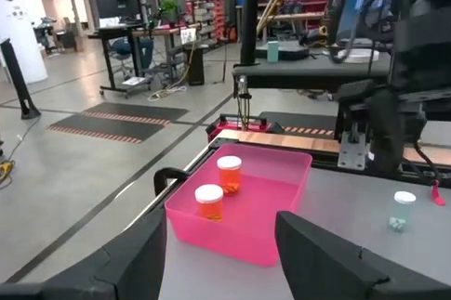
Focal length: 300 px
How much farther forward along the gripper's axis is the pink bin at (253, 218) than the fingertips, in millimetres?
362
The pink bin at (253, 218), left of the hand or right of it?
right
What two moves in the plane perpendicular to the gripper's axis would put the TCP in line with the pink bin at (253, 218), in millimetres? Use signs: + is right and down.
(89, 200)
